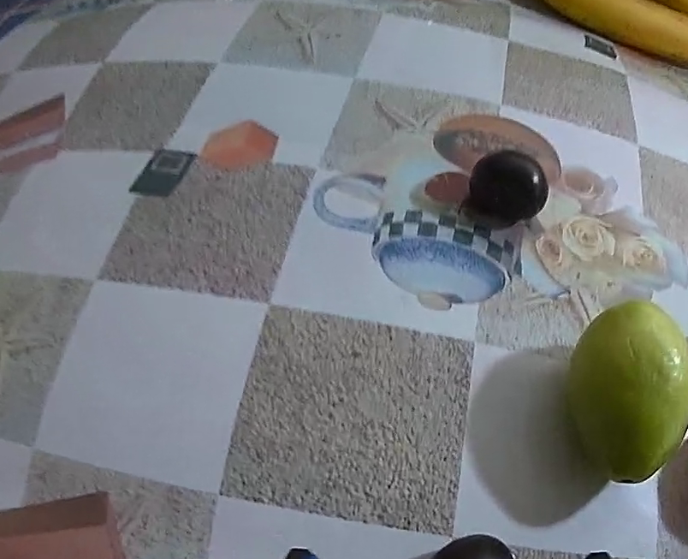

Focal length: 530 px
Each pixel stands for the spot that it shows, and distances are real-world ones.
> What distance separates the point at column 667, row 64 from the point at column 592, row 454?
0.272 m
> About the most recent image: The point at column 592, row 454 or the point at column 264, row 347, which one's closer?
the point at column 592, row 454
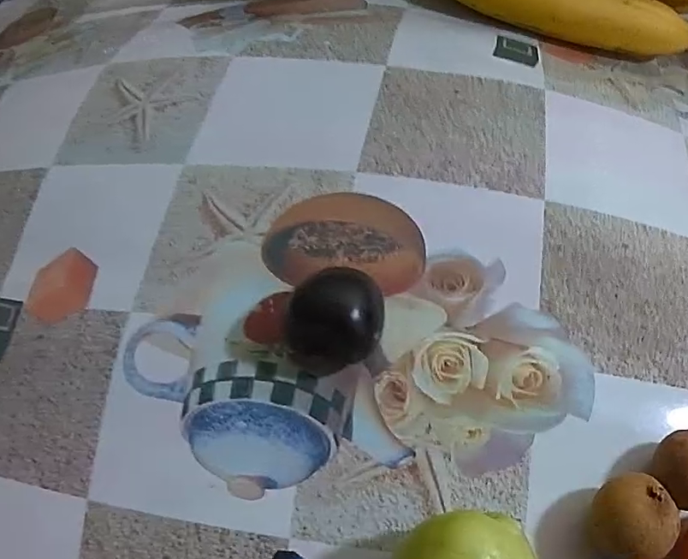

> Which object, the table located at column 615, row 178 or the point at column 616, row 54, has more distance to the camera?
the point at column 616, row 54
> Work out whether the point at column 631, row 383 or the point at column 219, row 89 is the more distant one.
the point at column 219, row 89
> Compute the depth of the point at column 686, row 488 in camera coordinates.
0.113 m
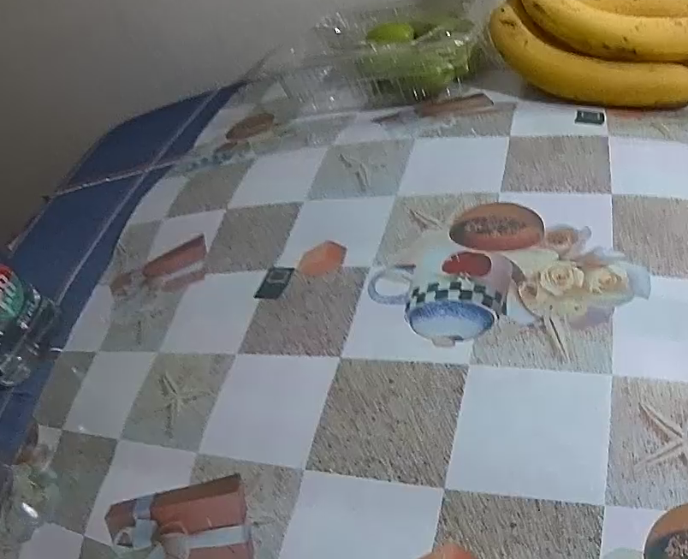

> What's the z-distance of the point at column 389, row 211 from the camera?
0.330 m
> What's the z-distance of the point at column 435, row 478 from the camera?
0.204 m
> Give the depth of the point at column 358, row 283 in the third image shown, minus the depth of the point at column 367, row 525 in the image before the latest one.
0.164 m
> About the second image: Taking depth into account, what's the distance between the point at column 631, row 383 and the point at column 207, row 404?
0.132 m
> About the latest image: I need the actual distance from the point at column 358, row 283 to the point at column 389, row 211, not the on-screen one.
0.060 m
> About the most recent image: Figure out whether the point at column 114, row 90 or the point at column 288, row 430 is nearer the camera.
the point at column 288, row 430
